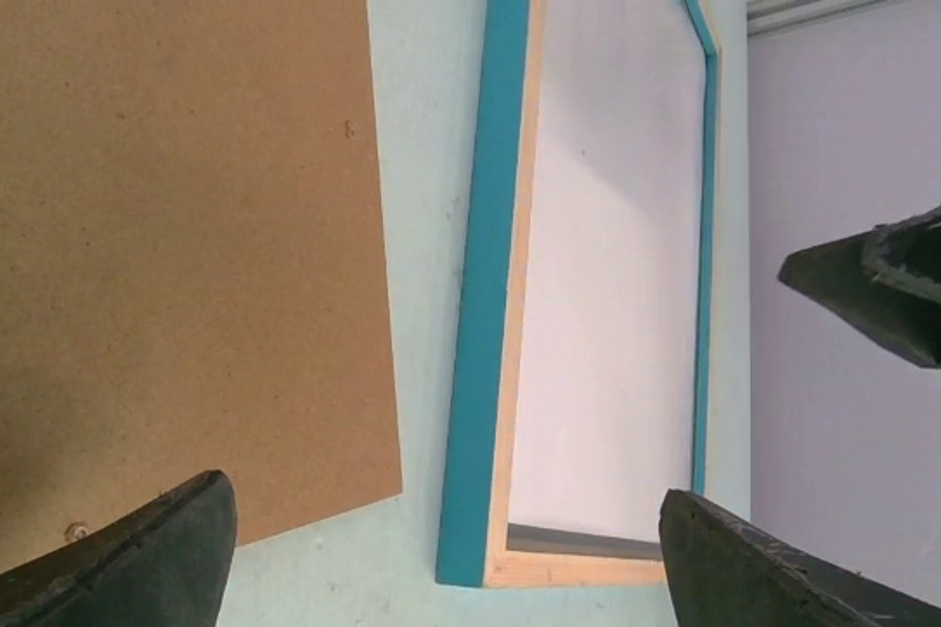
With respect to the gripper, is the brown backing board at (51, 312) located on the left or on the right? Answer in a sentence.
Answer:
The brown backing board at (51, 312) is positioned to the gripper's left.
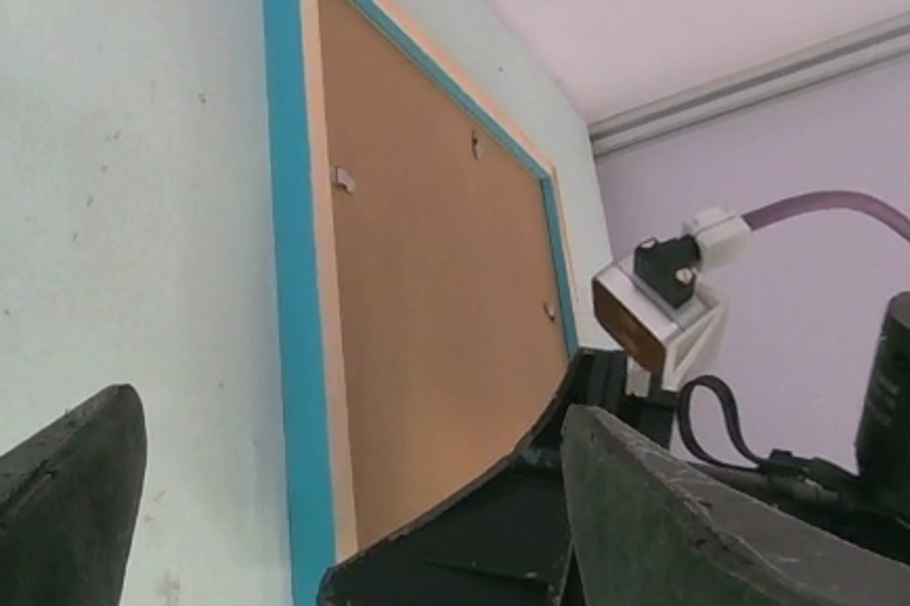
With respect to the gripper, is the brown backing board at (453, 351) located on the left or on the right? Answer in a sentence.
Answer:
The brown backing board at (453, 351) is positioned to the gripper's right.
